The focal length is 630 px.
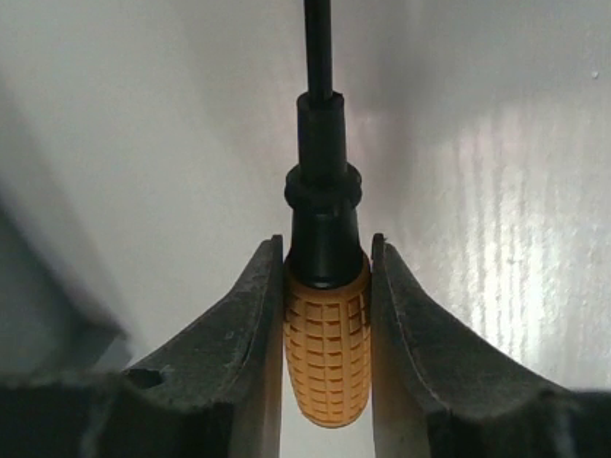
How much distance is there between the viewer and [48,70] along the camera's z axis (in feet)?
0.608

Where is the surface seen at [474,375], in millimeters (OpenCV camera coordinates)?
(20, 17, 75)

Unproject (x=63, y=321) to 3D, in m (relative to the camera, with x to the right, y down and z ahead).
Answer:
(-0.103, 0.039, 0.278)

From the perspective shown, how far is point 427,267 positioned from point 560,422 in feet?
0.500

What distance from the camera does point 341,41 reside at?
0.467 feet

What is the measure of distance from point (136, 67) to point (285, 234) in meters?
0.066

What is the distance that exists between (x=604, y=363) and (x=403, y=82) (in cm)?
10.8

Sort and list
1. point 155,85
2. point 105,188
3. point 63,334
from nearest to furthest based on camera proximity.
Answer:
1. point 155,85
2. point 105,188
3. point 63,334

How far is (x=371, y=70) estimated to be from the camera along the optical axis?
0.475 ft

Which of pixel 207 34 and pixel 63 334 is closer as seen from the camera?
pixel 207 34

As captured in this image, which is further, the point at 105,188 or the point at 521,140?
the point at 105,188

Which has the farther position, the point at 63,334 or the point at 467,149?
the point at 63,334

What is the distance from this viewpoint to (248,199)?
19.3 centimetres

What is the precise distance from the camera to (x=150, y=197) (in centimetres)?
21.0

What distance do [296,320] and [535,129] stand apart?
0.069m

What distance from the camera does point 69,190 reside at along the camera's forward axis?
22.4 cm

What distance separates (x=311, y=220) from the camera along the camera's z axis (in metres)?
0.124

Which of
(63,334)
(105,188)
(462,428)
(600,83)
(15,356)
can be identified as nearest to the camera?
(462,428)

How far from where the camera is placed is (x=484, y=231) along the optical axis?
6.55 inches

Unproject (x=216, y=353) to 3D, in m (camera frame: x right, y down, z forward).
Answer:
(-0.011, 0.016, 0.084)

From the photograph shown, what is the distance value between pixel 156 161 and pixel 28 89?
1.78 inches

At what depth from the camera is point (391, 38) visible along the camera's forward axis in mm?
137

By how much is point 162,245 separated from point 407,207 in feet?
0.320
